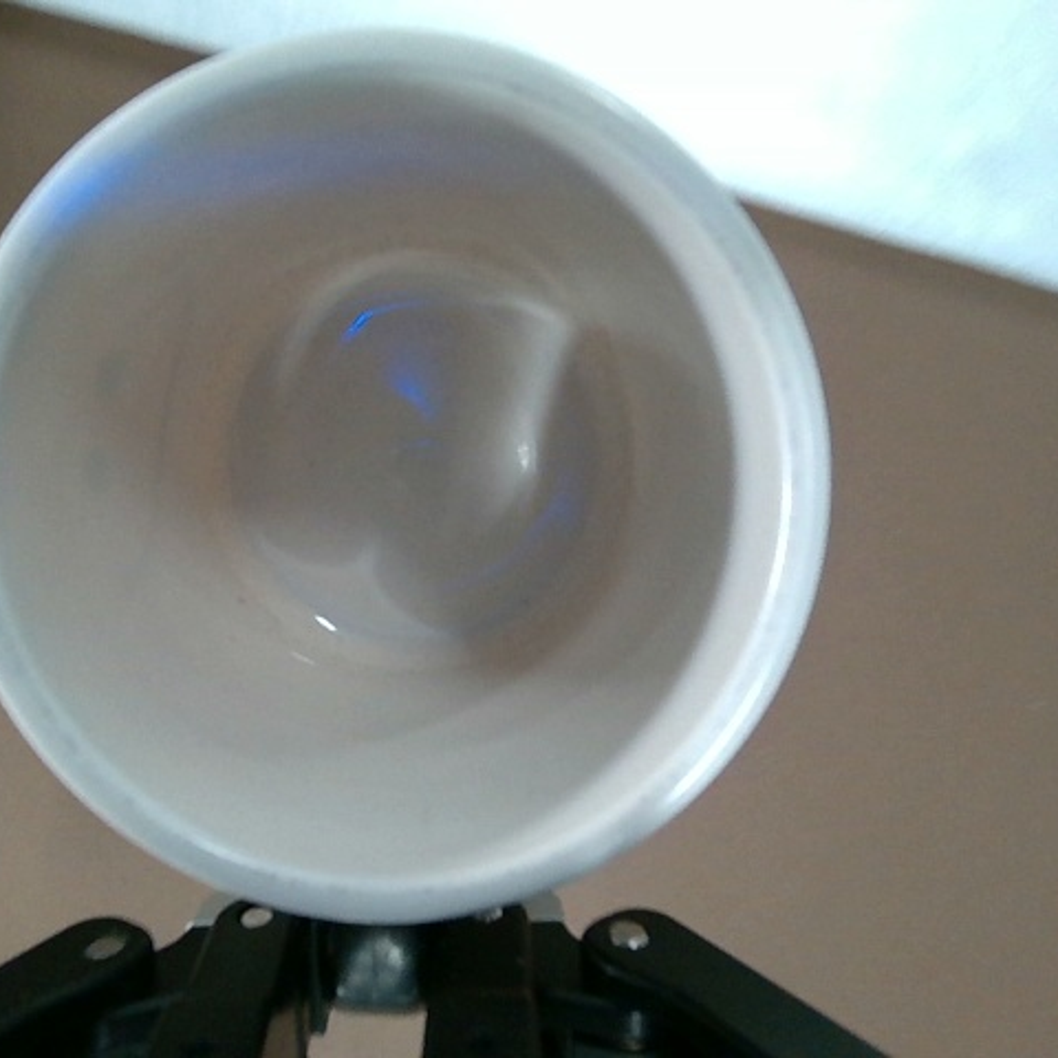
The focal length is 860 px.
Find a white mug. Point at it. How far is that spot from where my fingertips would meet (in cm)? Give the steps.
Where the fingertips would meet: pixel (392, 843), depth ≈ 16.4 cm
White mug: pixel (386, 450), depth ≈ 17.4 cm
Ahead = object depth - fingertip depth = 17.4 - 16.4 = 1.0 cm
Right of the fingertips ≈ -0.2 cm
Down from the fingertips ≈ -7.6 cm
Straight-line distance = √(ahead² + right² + down²) = √(1.0² + (-0.2)² + (-7.6)²) = 7.7 cm
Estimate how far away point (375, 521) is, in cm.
17.6
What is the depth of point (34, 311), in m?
0.097
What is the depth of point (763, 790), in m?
0.229
